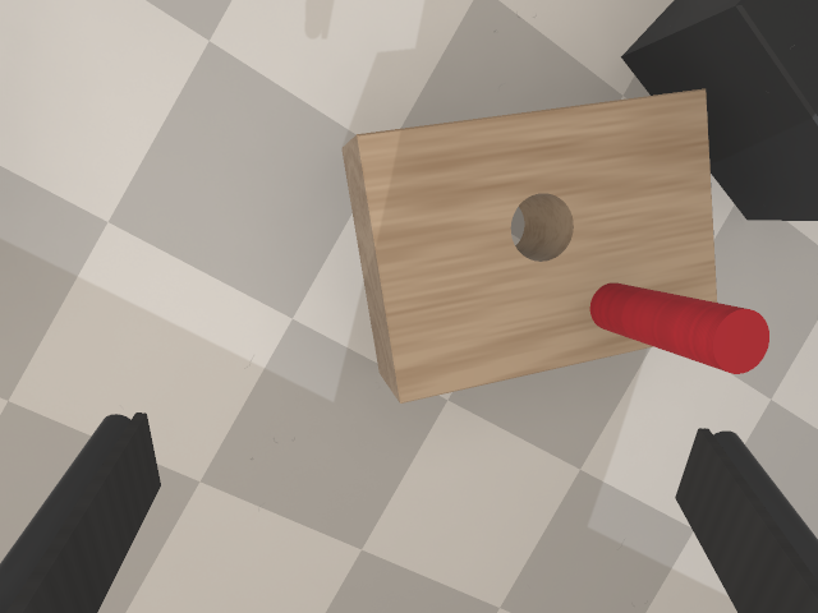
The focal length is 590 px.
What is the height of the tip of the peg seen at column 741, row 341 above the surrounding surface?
About 4.9 cm

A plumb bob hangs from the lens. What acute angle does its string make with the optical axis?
About 16°

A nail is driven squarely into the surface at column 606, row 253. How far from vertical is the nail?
About 0°

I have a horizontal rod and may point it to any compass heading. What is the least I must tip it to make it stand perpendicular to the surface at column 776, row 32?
About 90°

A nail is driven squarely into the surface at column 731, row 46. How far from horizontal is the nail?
About 0°

